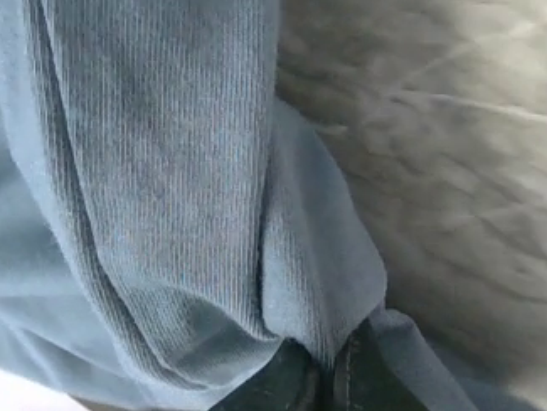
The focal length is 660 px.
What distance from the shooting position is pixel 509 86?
13.4 centimetres

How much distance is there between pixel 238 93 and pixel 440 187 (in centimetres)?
6.4

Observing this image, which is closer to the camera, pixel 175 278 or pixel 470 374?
pixel 175 278

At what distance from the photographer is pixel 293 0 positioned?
0.150m

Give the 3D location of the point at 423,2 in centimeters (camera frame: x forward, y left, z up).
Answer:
(13.3, -3.0, 4.1)

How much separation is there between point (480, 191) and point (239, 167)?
64 millimetres

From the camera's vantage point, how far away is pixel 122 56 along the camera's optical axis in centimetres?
11.8

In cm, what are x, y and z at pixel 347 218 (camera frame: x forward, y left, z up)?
(14.9, -1.7, -0.3)

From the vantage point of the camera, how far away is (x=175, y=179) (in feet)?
0.408

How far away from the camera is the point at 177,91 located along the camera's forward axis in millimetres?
120

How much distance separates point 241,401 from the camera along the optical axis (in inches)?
3.59

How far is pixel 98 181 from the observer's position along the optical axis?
125 mm

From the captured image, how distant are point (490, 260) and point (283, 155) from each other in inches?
2.66

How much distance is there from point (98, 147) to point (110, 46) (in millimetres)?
18

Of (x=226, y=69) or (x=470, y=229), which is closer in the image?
(x=226, y=69)

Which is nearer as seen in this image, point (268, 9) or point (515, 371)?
point (268, 9)

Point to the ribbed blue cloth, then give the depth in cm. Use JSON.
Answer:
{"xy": [145, 142], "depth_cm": 12.3}

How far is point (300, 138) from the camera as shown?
0.484 ft
